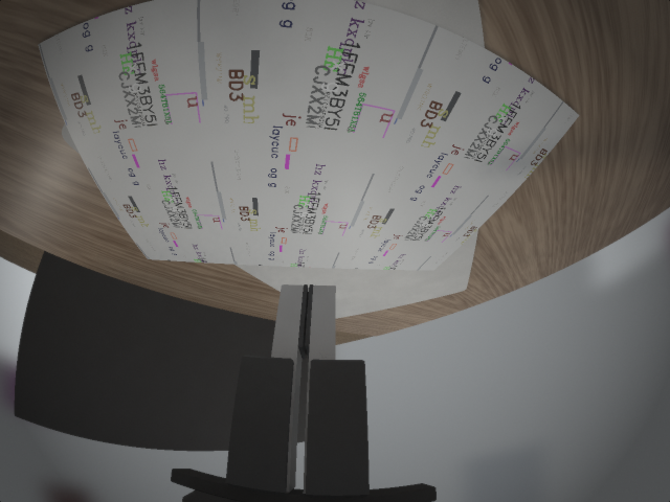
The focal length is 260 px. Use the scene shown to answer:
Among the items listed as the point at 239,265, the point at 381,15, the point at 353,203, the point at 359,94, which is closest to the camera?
the point at 381,15

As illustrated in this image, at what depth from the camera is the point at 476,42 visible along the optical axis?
0.241ft

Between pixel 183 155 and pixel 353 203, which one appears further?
pixel 353 203

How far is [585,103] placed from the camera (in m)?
0.09

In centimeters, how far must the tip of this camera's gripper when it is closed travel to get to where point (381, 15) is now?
12.7

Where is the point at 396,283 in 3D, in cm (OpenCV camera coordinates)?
(7.1, 3.8, 29.5)

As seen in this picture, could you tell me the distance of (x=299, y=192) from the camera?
6.07 inches

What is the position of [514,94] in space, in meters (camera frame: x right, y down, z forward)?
(0.091, -0.079, 0.093)

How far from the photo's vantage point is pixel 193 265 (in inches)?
8.91

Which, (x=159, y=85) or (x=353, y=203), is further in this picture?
(x=353, y=203)

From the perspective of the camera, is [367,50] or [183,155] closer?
[367,50]

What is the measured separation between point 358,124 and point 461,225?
0.423ft

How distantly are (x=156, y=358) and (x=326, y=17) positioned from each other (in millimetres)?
593

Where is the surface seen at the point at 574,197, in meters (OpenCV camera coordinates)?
(0.221, -0.050, 0.165)

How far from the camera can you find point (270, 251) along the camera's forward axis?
0.695 ft

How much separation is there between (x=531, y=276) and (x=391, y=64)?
404 millimetres

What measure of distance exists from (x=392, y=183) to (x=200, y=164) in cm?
11.2

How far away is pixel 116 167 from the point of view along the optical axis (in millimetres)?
113

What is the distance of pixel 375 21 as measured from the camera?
70 mm

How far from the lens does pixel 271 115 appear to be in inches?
4.18

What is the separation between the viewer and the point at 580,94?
3.24 inches

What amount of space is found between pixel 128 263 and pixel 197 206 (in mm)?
146

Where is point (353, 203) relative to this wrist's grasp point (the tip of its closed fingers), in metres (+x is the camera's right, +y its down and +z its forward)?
(0.024, -0.052, 0.041)

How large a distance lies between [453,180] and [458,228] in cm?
6.2

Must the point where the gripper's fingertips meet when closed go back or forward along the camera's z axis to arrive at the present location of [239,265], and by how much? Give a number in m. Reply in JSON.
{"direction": "forward", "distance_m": 0.104}

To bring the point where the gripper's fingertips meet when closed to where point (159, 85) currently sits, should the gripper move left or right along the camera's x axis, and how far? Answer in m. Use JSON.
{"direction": "left", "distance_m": 0.065}

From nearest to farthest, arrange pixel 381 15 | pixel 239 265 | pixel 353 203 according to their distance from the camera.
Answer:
pixel 381 15 → pixel 353 203 → pixel 239 265
